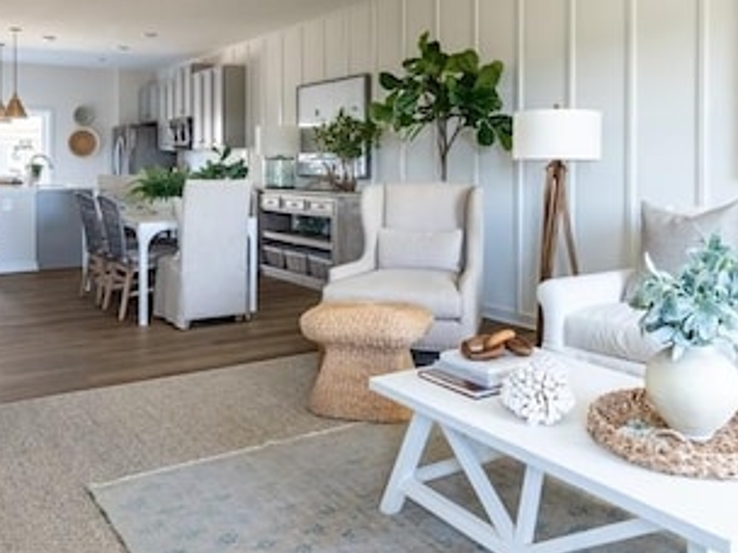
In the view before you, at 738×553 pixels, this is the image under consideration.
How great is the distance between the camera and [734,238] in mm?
3199

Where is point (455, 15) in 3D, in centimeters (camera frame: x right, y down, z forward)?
(65, -197, 531)

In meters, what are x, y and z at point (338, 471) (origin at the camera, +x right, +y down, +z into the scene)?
(-0.11, 0.69, 2.75)

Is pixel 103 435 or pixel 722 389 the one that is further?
pixel 103 435

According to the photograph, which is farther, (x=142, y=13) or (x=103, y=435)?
(x=142, y=13)

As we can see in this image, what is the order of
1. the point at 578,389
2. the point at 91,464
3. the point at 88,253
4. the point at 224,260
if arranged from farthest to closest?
the point at 88,253 > the point at 224,260 > the point at 91,464 > the point at 578,389

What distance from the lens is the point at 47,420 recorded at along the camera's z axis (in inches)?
131

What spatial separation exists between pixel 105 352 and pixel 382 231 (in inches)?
70.1

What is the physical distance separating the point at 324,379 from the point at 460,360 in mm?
1089

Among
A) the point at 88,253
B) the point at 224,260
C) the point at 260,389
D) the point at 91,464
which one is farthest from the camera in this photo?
the point at 88,253

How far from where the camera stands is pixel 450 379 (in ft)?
7.70

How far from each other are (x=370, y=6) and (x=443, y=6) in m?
1.01

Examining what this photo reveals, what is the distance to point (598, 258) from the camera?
4.42m

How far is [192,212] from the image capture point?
4896mm

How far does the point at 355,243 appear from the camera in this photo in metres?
6.07

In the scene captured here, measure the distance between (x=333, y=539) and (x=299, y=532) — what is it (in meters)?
0.12

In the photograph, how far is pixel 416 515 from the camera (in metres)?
2.43

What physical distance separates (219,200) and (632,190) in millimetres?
2672

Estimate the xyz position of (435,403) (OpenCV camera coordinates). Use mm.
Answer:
(195, 357, 2173)

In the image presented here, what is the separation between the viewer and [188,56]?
9700 mm

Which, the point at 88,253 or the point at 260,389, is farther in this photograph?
the point at 88,253

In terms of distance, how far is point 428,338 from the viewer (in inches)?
157

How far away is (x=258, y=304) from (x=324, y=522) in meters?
3.72
